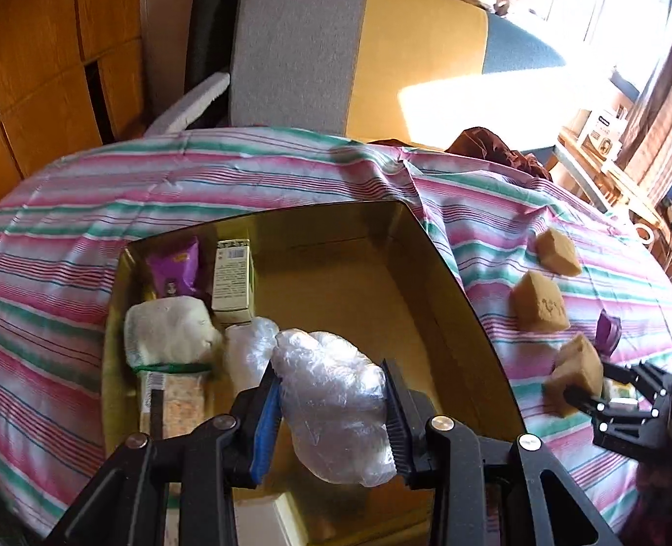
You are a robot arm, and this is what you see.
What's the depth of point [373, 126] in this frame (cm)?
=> 85.0 cm
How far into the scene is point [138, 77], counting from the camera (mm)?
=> 822 mm
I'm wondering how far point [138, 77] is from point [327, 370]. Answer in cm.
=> 136.0 cm
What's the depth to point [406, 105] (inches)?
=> 31.4 in
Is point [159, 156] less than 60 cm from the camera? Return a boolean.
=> true
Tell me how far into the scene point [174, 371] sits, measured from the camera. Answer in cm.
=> 19.0 cm
